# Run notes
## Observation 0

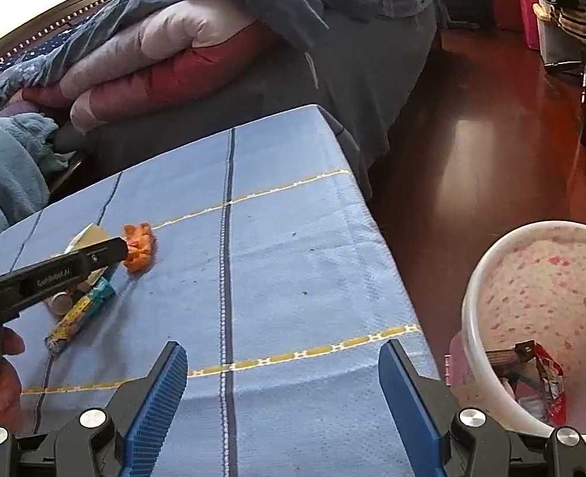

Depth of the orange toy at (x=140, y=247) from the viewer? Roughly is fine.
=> Approximately 28 cm.
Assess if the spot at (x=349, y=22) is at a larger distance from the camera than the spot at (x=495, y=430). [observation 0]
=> Yes.
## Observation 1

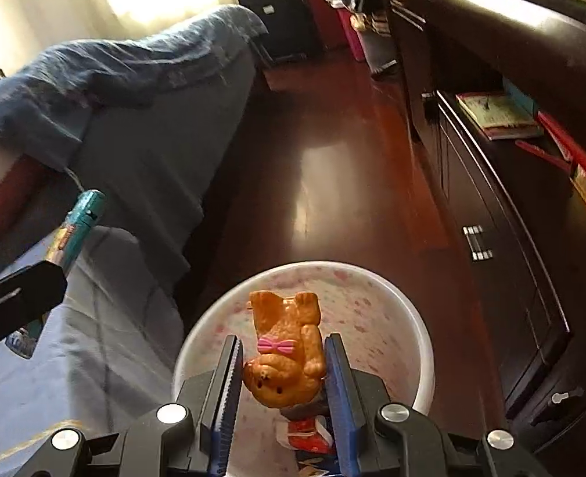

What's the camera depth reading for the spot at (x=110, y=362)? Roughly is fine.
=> Approximately 30 cm.
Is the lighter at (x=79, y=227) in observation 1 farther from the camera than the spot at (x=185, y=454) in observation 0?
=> No.
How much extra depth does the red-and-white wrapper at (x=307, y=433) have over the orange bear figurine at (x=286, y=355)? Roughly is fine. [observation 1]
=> Approximately 30 cm.
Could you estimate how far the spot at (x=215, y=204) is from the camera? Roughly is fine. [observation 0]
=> Approximately 31 cm.
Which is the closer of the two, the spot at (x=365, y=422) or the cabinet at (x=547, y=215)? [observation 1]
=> The spot at (x=365, y=422).
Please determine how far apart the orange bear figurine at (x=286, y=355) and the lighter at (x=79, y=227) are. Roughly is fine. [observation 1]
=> Approximately 10 cm.
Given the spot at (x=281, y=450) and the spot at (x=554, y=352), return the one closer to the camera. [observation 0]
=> The spot at (x=281, y=450).
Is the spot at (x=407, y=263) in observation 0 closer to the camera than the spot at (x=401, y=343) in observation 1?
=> No.
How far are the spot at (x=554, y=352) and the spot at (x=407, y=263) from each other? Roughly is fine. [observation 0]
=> Approximately 48 cm.
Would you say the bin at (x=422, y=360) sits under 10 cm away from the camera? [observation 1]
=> No.
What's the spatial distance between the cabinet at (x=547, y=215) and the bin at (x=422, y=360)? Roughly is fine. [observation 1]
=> Approximately 30 cm.
